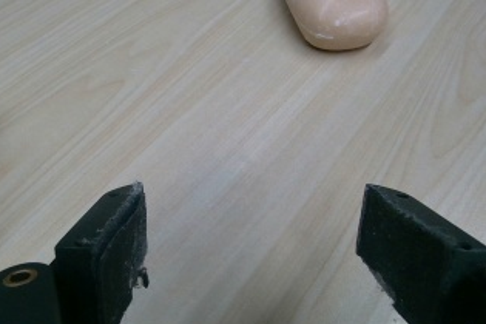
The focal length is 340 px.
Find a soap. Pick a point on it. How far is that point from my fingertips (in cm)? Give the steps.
Where the fingertips would meet: at (254, 204), depth ≈ 11.2 cm
Soap: at (340, 25), depth ≈ 18.9 cm
Ahead = object depth - fingertip depth = 18.9 - 11.2 = 7.7 cm
Right of the fingertips ≈ 5.6 cm
Down from the fingertips ≈ -9.7 cm
Total distance = sqrt(ahead^2 + right^2 + down^2) = sqrt(7.7^2 + 5.6^2 + (-9.7)^2) = 13.6 cm
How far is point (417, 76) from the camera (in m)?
0.191
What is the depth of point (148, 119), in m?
0.184
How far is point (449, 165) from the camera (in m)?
0.160
